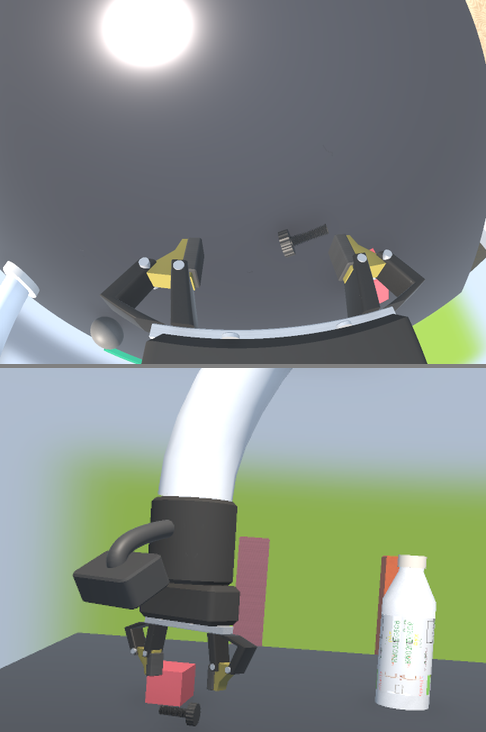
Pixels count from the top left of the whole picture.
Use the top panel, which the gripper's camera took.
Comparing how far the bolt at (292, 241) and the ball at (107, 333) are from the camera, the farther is the ball.
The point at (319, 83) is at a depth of 99 mm.
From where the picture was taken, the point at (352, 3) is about 75 mm away.
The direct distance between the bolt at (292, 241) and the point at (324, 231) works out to 22 mm.
